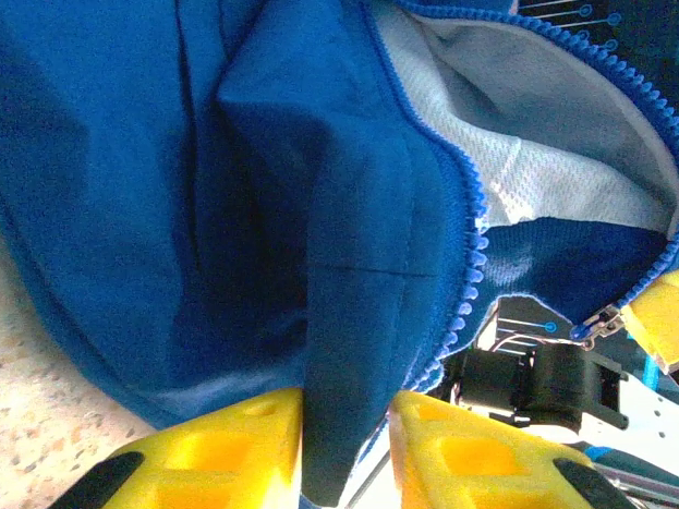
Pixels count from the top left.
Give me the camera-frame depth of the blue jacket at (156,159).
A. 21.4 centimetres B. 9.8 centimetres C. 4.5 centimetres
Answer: B.
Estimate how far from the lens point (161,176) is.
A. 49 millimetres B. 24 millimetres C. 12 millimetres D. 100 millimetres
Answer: D.
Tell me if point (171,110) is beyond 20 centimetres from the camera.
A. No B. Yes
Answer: A.
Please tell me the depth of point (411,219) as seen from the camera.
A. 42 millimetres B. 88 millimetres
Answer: B.
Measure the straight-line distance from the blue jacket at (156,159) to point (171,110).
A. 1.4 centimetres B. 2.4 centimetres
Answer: A.
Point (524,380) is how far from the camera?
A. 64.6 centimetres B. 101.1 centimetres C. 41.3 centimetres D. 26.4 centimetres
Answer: C.
